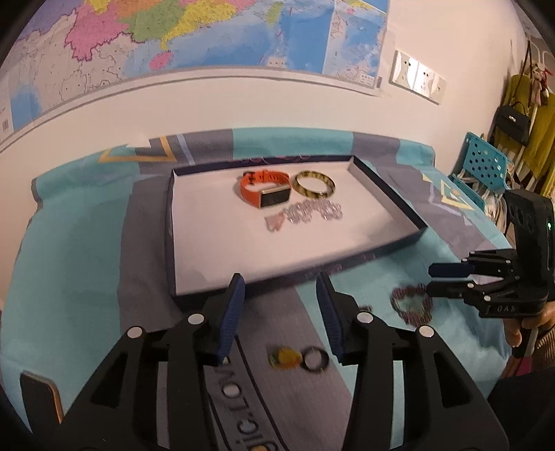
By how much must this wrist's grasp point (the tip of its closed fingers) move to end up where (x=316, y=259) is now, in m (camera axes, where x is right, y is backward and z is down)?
(0.038, -0.084, 0.001)

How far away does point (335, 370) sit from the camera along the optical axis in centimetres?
13.6

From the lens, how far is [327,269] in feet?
0.615

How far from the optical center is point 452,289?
0.147m

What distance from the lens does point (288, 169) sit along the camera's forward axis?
0.313 metres

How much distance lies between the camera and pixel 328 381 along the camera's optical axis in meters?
0.129

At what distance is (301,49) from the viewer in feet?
0.886

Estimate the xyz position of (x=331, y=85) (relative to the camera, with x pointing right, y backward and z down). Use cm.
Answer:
(9.9, -33.5, -26.3)

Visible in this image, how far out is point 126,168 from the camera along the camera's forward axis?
0.927 ft

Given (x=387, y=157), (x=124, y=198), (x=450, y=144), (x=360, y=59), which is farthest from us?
(x=450, y=144)

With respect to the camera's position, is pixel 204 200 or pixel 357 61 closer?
pixel 204 200

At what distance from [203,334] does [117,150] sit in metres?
0.347

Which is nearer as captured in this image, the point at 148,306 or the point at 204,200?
the point at 148,306

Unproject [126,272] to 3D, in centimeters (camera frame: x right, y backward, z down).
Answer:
(-15.2, -16.8, 4.8)

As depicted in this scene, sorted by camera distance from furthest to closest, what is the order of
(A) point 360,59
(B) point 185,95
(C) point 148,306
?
(A) point 360,59
(B) point 185,95
(C) point 148,306

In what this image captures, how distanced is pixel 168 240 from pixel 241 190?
0.117 m

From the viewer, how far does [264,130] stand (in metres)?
0.350

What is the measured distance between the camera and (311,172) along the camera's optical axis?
0.321 meters

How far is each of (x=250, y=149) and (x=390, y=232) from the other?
0.261 meters

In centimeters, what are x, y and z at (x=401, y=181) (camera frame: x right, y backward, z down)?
(24.5, -37.2, -8.6)

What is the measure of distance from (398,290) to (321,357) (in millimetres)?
114

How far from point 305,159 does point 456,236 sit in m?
0.298

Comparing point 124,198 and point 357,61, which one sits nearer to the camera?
point 124,198

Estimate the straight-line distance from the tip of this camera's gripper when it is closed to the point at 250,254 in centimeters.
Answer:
8.2

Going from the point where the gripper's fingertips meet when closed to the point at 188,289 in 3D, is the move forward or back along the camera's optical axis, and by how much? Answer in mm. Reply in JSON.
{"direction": "forward", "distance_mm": 38}

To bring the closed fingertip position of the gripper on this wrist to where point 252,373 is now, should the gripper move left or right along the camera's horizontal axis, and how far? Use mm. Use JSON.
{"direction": "left", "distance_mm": 20}

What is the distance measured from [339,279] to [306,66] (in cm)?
34.4
